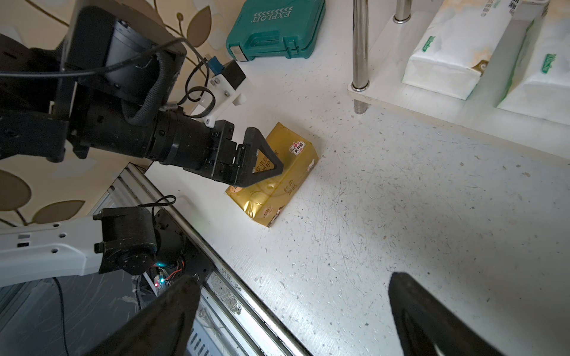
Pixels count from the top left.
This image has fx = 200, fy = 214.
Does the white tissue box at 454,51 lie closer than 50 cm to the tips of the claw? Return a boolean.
True
